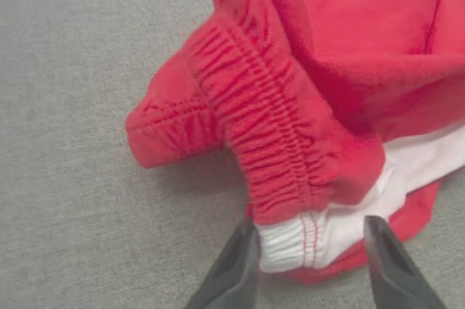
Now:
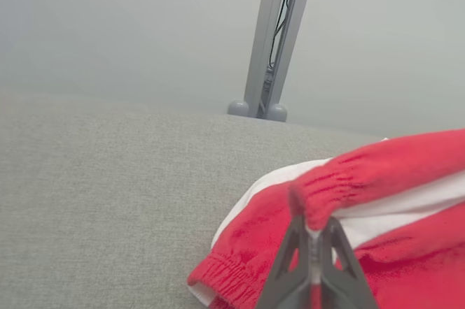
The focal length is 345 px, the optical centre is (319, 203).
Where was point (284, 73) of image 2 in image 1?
out of view
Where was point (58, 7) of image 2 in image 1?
out of view
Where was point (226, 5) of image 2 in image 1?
out of view
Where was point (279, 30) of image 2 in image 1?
out of view
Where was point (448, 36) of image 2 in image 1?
out of view
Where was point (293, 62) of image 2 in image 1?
out of view
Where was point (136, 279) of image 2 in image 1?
out of view
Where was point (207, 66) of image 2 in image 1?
out of view
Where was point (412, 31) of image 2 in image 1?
out of view
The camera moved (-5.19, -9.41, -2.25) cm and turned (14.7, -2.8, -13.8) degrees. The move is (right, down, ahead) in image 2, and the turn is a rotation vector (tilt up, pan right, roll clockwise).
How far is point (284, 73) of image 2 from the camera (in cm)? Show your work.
Same point in image 1: out of view, so can't triangulate
Depth ≈ 64.0 cm
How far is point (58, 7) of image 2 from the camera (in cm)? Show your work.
Same point in image 1: out of view, so can't triangulate
Depth ≈ 47.9 cm
